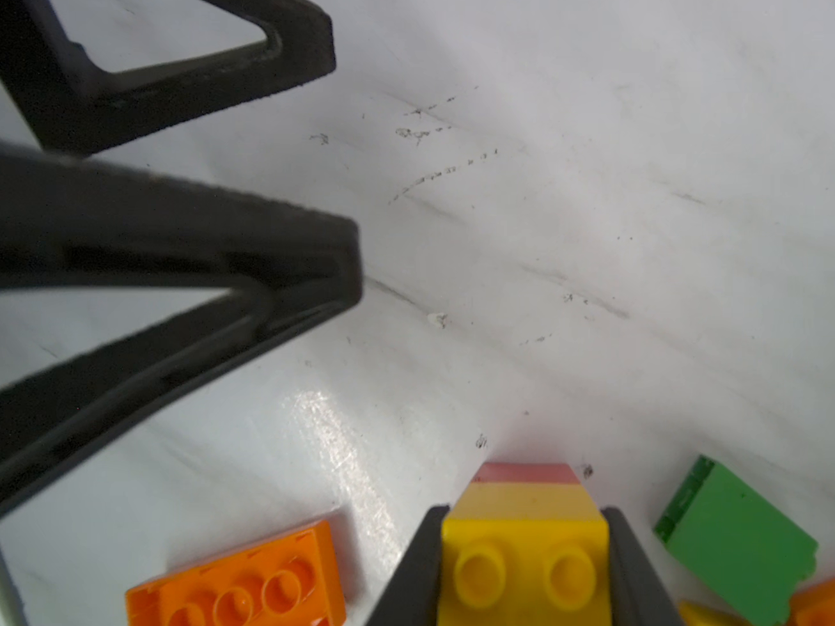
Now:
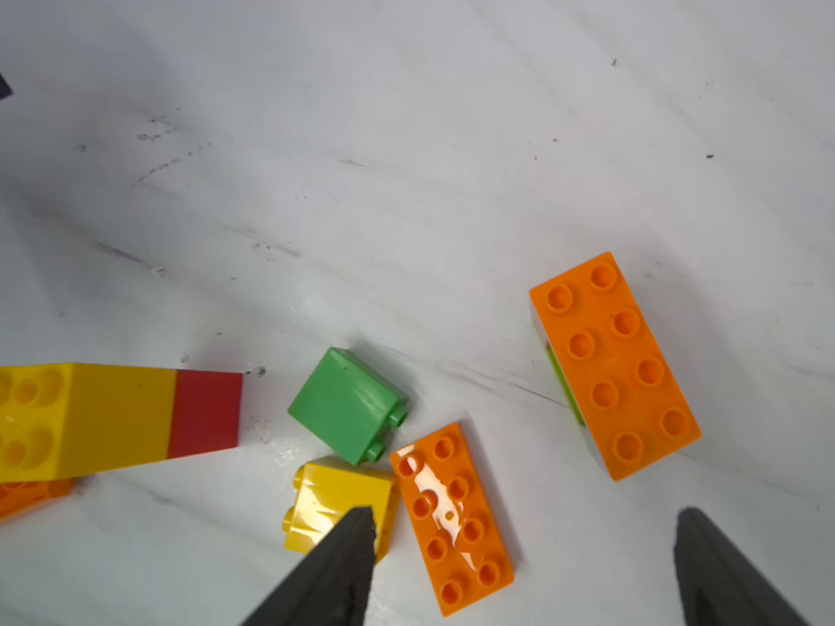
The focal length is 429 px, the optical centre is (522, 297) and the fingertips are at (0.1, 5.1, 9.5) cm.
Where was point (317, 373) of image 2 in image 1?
[696, 495]
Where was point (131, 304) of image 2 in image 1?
[405, 361]
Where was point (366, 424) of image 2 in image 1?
[781, 580]
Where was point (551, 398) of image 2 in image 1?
out of view
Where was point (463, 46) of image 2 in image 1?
[825, 57]
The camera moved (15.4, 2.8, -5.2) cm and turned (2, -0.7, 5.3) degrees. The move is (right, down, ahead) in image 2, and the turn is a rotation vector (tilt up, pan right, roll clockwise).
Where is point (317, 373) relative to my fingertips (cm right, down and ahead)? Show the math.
Same point in image 1: (696, 495)
Lens distortion: small
Corrected for the turn = (696, 495) rotated by (-2, 0.7, -5.3) degrees = (724, 497)
Shift in x = 724 - 317 = 407 px
Pixels from centre = 724 - 522 = 202 px
Depth = (focal length × move right - pixels from centre × move ahead) / shift = (429 × 15.4 - 202 × (-5.2)) / 407 = (6606.6 - (-1050.4)) / 407 = 7657 / 407 = 18.8 cm
Right of the camera ≈ -9.0 cm
Down from the camera ≈ 3.1 cm
From the fingertips = (right, down, depth) - fingertips = (-9.0, 3.1, 18.8) - (0.1, 5.1, 9.5) = (-9.1, -2.0, 9.3) cm
Between the fingers? no
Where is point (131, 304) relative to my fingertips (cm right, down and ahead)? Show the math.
Same point in image 1: (405, 361)
Lens distortion: small
Corrected for the turn = (405, 361) rotated by (-2, 0.7, -5.3) degrees = (417, 387)
Shift in x = 417 - 131 = 286 px
Pixels from centre = 417 - 522 = -105 px
Depth = (focal length × move right - pixels from centre × move ahead) / shift = (429 × 15.4 - (-105) × (-5.2)) / 286 = (6606.6 - 546) / 286 = 6060.6 / 286 = 21.2 cm
Right of the camera = (x - centre x) × depth / focal length = (131 - 522) × 21.2 / 429 = -19.3 cm
Down from the camera = (y - centre y) × depth / focal length = (304 - 297) × 21.2 / 429 = 0.3 cm
From the fingertips = (right, down, depth) - fingertips = (-19.3, 0.3, 21.2) - (0.1, 5.1, 9.5) = (-19.4, -4.8, 11.7) cm
Between the fingers? no
